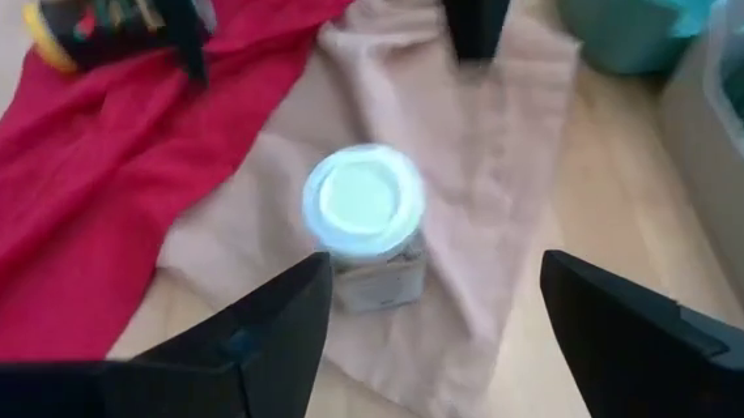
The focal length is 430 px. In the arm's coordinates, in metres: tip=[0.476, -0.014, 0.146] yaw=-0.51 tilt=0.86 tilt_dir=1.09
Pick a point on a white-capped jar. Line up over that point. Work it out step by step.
White-capped jar: pixel (361, 222)
Spot straight below the gripper: (428, 353)
Gap right in the image ≈ -0.025 m
Gap up in the image ≈ 0.028 m
Image right, in the arm's axes = (cos(yaw), sin(yaw)) = (cos(-0.51), sin(-0.51)) = (0.873, -0.488)
Image up, in the arm's axes = (-sin(yaw), cos(yaw)) = (0.488, 0.873)
Move = gap right · image right + gap up · image up = -0.025 · (0.873, -0.488) + 0.028 · (0.488, 0.873) = (-0.008, 0.037) m
Goal = tip + move = (0.476, -0.014) + (-0.008, 0.037) = (0.468, 0.023) m
Length of the move = √((-0.008)² + 0.037²) = 0.038 m
Already lined up (within 0.02 m)? 0.038 ≥ 0.02, so no
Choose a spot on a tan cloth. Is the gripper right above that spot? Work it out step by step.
Tan cloth: pixel (502, 160)
Spot straight below the gripper: (428, 353)
Gap right in the image ≈ 0.051 m
Gap up in the image ≈ 0.116 m
Image right, in the arm's axes = (cos(yaw), sin(yaw)) = (cos(-0.51), sin(-0.51)) = (0.873, -0.488)
Image up, in the arm's axes = (-sin(yaw), cos(yaw)) = (0.488, 0.873)
Move = gap right · image right + gap up · image up = 0.051 · (0.873, -0.488) + 0.116 · (0.488, 0.873) = (0.101, 0.076) m
Goal = tip + move = (0.476, -0.014) + (0.101, 0.076) = (0.577, 0.062) m
Length of the move = √(0.101² + 0.076²) = 0.126 m
Lined up (within 0.02 m)? 0.126 ≥ 0.02, so no
